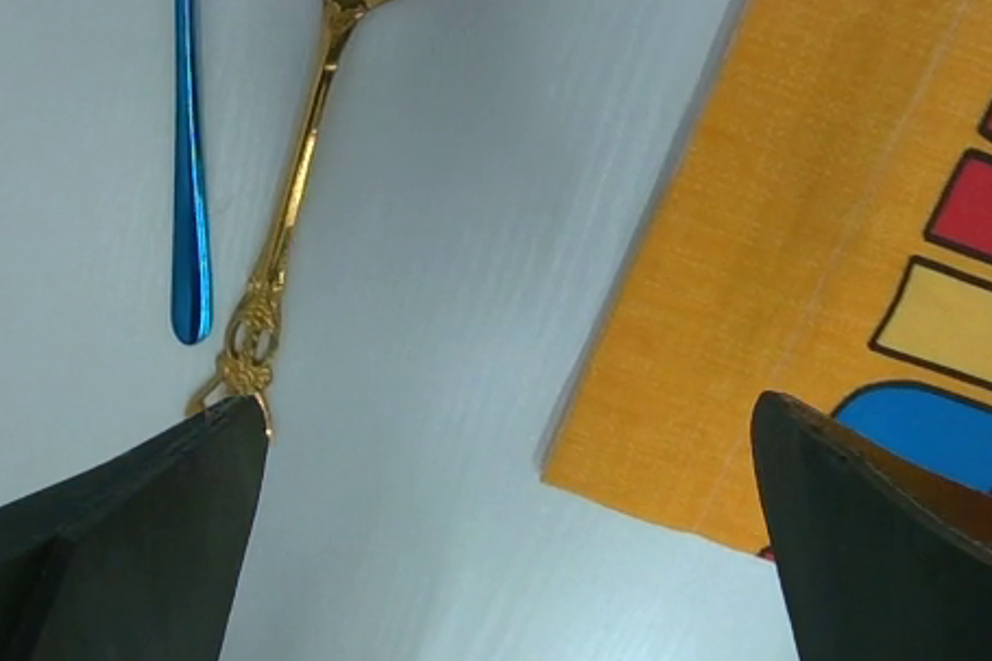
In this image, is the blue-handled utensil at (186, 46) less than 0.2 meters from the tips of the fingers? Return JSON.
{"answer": true}
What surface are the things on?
They are on a smooth, pale grey surface.
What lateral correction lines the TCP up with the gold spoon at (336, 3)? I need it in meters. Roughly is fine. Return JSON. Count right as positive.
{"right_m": -0.04}
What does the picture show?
Between two dark gripper fingers, a pale surface holds a shiny blue handle, an ornate gold handle and an orange cloth with colourful printed shapes.
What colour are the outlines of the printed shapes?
Black or very dark
